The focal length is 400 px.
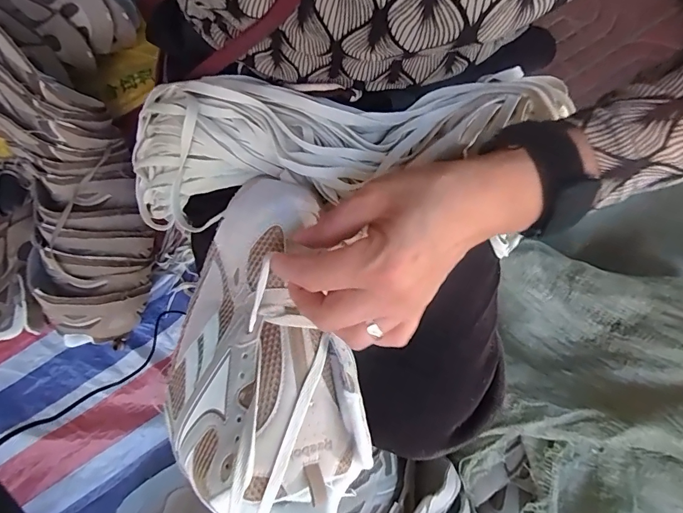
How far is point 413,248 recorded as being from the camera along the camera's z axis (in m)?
0.20

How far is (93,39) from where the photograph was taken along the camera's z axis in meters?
0.69

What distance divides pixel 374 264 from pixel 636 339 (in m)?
0.50

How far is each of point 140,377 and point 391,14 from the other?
740 mm

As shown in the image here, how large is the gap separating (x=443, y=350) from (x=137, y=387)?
0.63 m

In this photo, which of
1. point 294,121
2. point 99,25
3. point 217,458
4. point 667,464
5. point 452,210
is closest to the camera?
point 452,210

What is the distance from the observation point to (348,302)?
8.75 inches

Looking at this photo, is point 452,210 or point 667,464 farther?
point 667,464

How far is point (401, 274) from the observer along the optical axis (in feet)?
0.66

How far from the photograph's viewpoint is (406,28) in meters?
0.19

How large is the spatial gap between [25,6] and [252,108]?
0.69 metres

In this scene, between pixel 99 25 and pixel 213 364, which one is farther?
pixel 99 25

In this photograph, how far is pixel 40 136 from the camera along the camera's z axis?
23.21 inches

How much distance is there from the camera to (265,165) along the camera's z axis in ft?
1.02

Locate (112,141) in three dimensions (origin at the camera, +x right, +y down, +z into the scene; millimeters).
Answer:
(-395, -197, 651)

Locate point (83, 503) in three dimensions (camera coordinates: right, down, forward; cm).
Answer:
(-46.3, 44.3, 66.8)

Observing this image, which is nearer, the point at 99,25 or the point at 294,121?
the point at 294,121

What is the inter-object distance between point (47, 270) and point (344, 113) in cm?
58.4

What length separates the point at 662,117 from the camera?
0.21 m

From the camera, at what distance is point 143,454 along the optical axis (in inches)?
27.78

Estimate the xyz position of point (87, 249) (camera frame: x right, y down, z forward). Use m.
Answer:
(-0.418, -0.012, 0.615)

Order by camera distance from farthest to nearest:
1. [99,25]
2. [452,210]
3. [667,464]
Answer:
[99,25]
[667,464]
[452,210]

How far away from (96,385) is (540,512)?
0.75 meters
